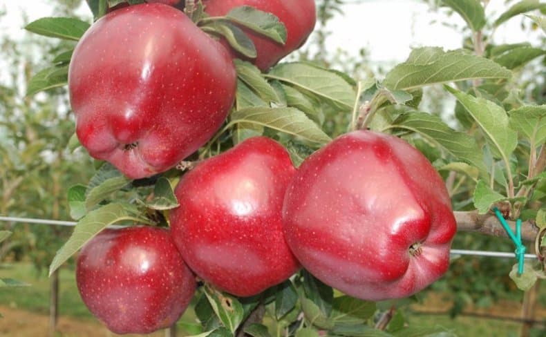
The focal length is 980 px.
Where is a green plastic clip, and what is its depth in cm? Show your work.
Pixel: (514, 239)
Endpoints: (495, 207), (522, 273)
Apparent size = sqrt((522 - 495)^2 + (273 - 207)^2) = 71 px
Actual size ≈ 3.6 cm
Distance = focal length * actual size / apparent size = 980 * 3.6 / 71 = 49.7 cm
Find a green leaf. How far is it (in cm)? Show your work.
Pixel: (441, 69)
Endpoints: (386, 76), (509, 70)
Apparent size = sqrt((509 - 386)^2 + (76 - 70)^2) = 123 px
Actual size ≈ 6.2 cm
Distance = focal length * actual size / apparent size = 980 * 6.2 / 123 = 49.4 cm
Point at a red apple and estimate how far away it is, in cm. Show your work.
Pixel: (370, 217)
Endpoints: (301, 164), (442, 273)
Apparent size = sqrt((442 - 301)^2 + (273 - 164)^2) = 178 px
Actual size ≈ 8.4 cm
Distance = focal length * actual size / apparent size = 980 * 8.4 / 178 = 46.2 cm
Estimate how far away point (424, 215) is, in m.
0.445
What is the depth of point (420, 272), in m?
0.465
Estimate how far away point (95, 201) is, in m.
0.554
